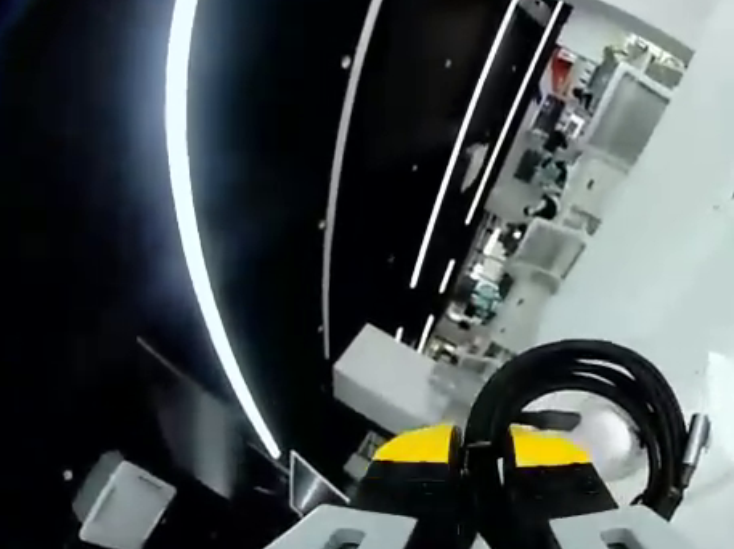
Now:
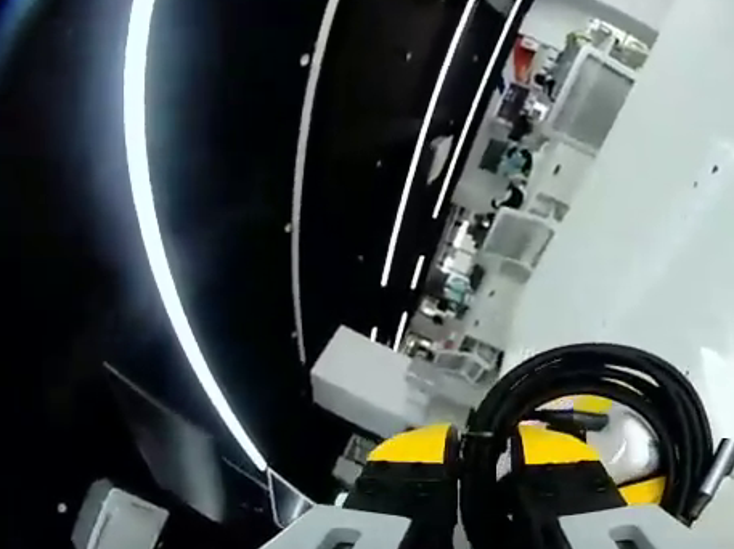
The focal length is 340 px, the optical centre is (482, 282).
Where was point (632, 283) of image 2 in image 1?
[647, 242]
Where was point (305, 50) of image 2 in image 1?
[347, 52]
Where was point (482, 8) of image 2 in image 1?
[521, 19]
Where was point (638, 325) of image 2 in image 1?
[652, 268]
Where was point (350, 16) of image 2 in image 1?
[393, 23]
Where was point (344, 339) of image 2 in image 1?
[369, 337]
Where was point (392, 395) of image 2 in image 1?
[413, 396]
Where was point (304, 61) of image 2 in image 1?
[345, 63]
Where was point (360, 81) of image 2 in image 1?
[400, 85]
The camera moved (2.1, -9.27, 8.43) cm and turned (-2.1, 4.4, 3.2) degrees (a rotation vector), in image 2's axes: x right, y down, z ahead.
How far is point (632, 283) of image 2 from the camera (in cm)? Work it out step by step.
Match in image 1: (647, 242)
Lens distortion: too large to triangulate
Depth by eye: about 40.1 cm
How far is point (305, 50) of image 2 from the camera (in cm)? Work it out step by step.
Match in image 1: (347, 52)
Lens distortion: too large to triangulate
Depth by eye: about 206.0 cm
